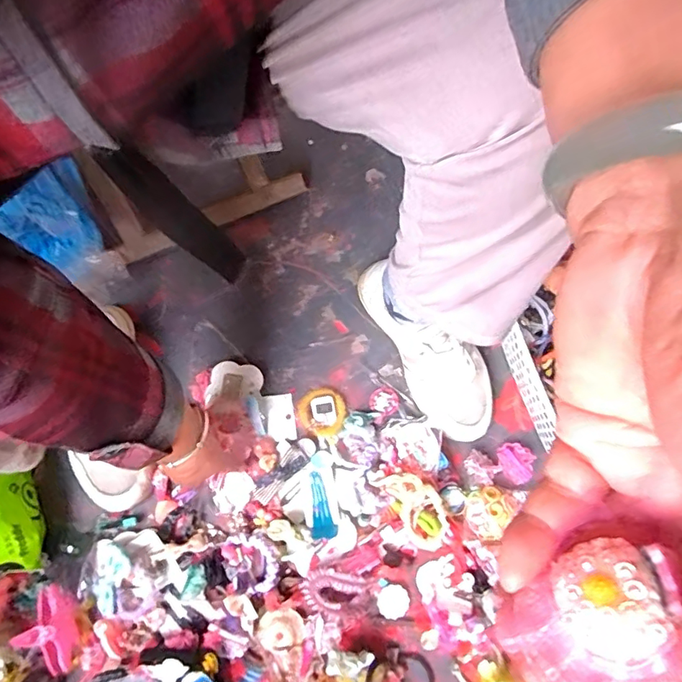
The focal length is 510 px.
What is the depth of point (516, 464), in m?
0.579
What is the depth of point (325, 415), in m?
0.602
